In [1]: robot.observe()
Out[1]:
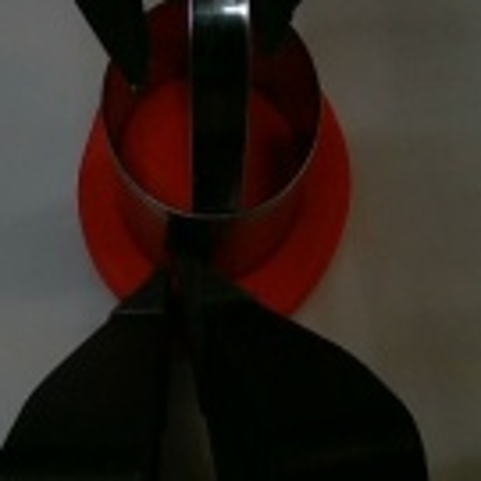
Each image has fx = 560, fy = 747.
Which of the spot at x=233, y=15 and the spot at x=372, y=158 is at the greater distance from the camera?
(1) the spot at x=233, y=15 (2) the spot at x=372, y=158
(2)
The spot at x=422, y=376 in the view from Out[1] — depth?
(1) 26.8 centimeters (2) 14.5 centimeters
(2)
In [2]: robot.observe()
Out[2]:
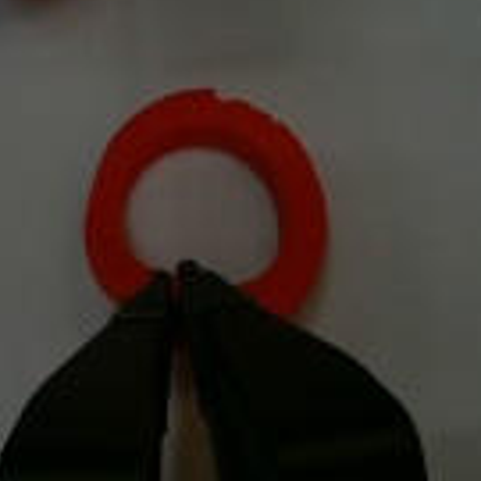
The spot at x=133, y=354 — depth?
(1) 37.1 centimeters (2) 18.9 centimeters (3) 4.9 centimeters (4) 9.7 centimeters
(4)
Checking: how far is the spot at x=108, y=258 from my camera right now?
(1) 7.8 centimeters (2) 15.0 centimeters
(2)
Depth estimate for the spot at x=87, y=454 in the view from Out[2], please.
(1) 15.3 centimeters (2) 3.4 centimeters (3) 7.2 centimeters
(3)
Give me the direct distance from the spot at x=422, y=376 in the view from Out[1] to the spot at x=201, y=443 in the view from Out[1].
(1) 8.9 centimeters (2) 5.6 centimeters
(2)
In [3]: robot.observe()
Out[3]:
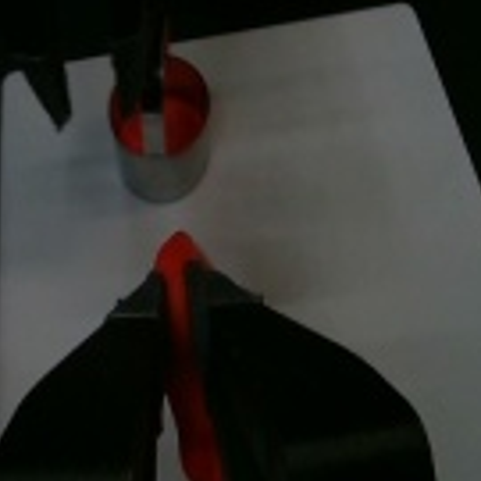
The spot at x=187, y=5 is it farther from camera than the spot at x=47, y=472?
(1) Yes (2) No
(1)
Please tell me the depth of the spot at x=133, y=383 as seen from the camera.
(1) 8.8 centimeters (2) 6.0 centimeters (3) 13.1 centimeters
(1)
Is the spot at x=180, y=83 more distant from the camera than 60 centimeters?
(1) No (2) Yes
(1)
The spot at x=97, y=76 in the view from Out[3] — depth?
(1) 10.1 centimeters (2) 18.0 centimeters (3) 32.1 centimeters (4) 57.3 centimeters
(3)
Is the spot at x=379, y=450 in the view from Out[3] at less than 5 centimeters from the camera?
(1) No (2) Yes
(1)
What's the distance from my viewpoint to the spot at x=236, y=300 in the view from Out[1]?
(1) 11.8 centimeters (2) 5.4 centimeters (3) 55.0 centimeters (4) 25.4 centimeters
(1)
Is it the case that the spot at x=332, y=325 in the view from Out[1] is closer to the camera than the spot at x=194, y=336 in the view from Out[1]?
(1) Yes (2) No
(2)
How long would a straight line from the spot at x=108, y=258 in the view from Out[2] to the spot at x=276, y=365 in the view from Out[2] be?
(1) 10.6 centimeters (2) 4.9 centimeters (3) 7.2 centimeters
(3)
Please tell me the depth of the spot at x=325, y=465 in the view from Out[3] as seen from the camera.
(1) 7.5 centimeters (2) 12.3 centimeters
(1)
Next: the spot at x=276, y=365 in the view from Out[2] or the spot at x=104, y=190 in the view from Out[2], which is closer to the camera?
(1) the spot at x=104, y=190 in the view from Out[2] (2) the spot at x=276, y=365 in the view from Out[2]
(2)
